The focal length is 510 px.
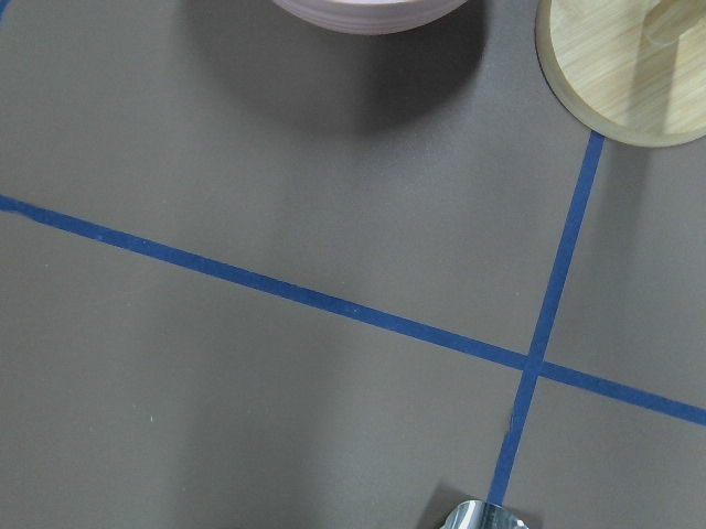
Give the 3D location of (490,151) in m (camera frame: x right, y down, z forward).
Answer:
(0.089, -0.073, 0.334)

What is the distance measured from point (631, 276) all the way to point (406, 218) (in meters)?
0.15

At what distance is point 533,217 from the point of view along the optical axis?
0.33 metres

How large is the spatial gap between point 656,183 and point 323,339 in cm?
24.1

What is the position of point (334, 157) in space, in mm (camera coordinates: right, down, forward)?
(-13, -69, 332)

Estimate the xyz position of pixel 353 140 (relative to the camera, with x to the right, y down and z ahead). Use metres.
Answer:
(-0.001, -0.080, 0.333)

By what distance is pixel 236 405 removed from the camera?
0.32 m

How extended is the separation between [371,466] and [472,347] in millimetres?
98

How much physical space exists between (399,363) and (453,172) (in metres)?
0.13

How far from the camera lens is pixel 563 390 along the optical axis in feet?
1.06

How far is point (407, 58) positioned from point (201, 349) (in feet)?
0.76

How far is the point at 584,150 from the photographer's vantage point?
1.100ft

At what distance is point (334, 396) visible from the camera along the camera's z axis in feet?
1.05

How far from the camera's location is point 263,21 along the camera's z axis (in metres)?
0.34

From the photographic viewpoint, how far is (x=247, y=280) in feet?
1.07

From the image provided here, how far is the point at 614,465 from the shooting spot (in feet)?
1.05

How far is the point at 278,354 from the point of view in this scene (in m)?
0.32

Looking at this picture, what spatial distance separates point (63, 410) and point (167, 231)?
0.13 metres
